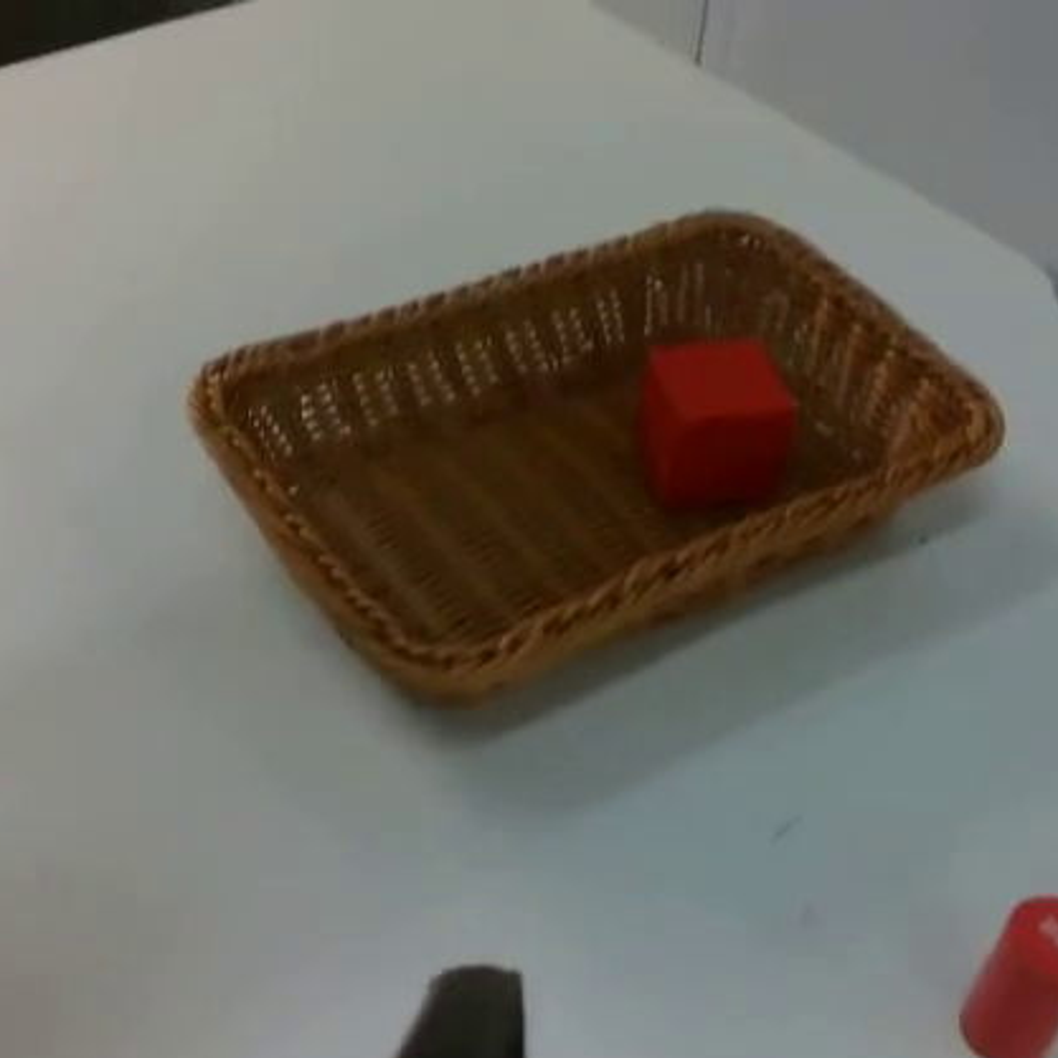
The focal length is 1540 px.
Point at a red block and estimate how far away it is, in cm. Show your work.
Location: (714, 407)
Edges: (711, 341), (725, 503)
Apparent span = √((725 − 711)² + (503 − 341)²) = 163 px
True span ≈ 6.6 cm
Distance from the camera = focal length × true span ÷ apparent span = 1540 × 6.6 ÷ 163 = 62.4 cm
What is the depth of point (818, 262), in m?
0.685
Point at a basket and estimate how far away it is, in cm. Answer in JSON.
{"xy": [432, 455], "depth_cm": 65.4}
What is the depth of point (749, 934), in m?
0.520
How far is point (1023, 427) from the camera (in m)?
0.724
